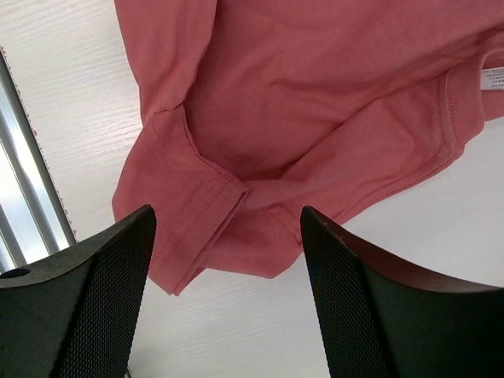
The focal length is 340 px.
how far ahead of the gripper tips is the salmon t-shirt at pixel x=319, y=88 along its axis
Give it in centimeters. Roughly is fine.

13cm

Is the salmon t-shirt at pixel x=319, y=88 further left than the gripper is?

No

